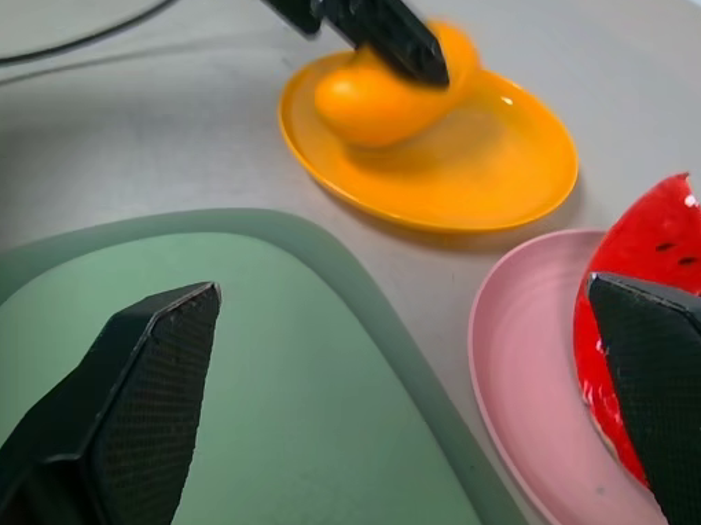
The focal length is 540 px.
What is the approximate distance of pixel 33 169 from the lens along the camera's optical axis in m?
0.291

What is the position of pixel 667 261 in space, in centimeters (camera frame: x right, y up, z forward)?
(12.8, 0.0, 21.7)

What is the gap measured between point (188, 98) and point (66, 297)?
17.2 centimetres

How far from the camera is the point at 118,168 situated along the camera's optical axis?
0.301m

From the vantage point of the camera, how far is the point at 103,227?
0.872 ft

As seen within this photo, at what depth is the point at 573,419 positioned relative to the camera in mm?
232

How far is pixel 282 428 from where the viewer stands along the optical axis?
0.690 ft

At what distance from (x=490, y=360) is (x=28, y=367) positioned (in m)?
0.191

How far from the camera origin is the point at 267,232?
283 mm

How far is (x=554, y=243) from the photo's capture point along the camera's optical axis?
0.952ft

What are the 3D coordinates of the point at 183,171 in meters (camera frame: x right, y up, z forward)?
(-0.094, 0.052, 0.307)

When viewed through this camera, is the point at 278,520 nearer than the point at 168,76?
Yes

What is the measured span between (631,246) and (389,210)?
0.409ft

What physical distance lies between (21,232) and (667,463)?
0.279 metres

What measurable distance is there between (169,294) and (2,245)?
21.1 centimetres

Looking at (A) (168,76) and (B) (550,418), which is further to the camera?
(A) (168,76)

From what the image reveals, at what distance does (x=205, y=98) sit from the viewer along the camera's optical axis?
1.162 feet

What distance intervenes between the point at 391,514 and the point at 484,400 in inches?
2.42

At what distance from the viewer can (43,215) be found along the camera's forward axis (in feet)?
0.888

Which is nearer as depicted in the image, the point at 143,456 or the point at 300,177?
the point at 143,456

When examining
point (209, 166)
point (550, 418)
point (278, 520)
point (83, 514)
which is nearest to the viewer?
point (83, 514)

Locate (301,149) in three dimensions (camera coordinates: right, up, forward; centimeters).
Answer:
(-2.9, 6.7, 32.1)

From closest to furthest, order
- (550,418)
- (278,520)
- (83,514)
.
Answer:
(83,514)
(278,520)
(550,418)
